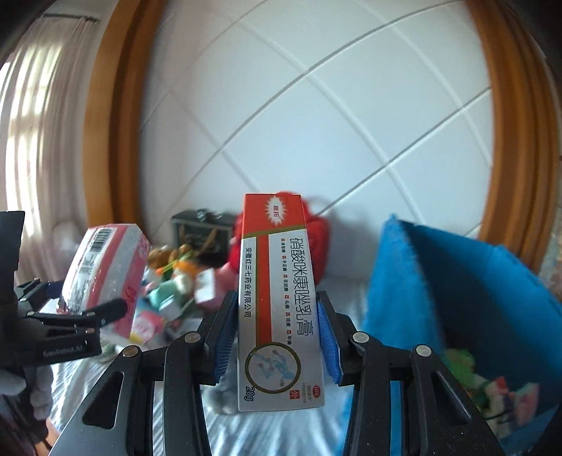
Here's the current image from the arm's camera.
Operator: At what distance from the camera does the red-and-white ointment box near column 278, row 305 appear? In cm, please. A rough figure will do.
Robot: about 11 centimetres
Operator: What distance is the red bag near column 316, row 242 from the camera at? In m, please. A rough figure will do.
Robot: about 0.61 metres
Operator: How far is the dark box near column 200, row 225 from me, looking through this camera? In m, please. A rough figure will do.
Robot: about 0.73 metres
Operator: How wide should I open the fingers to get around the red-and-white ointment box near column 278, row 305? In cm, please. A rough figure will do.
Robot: about 4 centimetres
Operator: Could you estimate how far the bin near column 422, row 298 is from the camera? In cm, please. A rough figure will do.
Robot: about 19 centimetres
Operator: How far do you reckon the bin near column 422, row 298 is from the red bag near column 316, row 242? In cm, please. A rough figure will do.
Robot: about 43 centimetres
